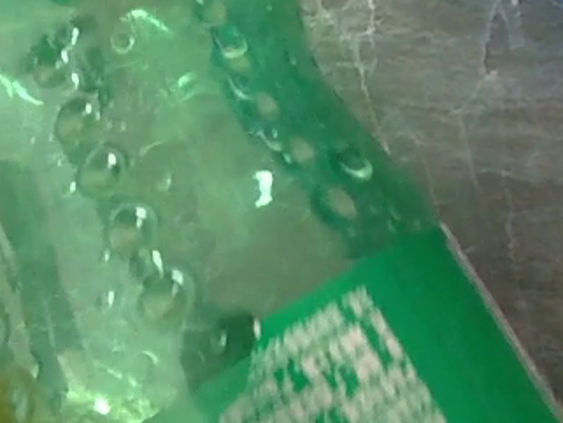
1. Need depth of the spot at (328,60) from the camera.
Somewhere near 118 millimetres.
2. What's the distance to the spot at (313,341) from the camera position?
Around 67 millimetres.
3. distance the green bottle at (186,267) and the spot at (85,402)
17 millimetres
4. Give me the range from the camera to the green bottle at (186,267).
Close to 71 millimetres.
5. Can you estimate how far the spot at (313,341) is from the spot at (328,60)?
Roughly 64 millimetres.
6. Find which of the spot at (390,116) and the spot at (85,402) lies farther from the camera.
The spot at (390,116) is the farther one.
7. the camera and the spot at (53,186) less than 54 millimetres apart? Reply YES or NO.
NO
